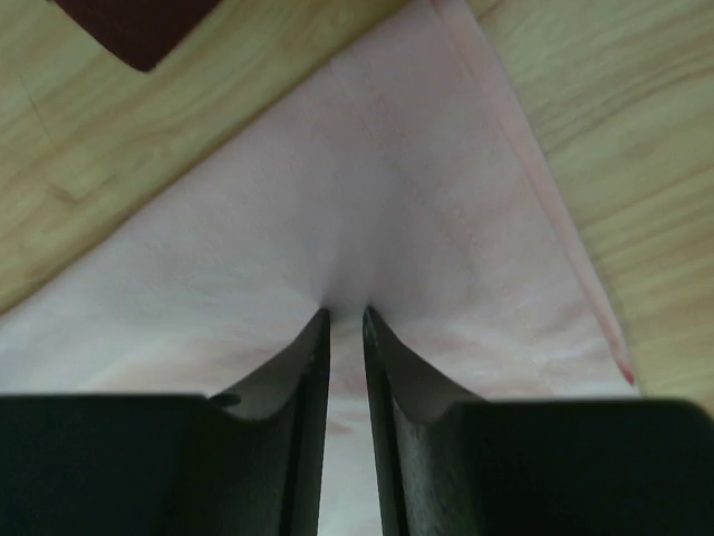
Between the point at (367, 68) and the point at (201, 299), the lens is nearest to the point at (367, 68).
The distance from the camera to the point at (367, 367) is 151 millimeters.
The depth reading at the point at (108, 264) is 148 millimeters.
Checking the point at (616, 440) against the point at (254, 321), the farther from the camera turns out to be the point at (254, 321).
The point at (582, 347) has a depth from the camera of 144 millimeters.
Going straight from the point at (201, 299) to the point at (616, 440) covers 140 millimeters.
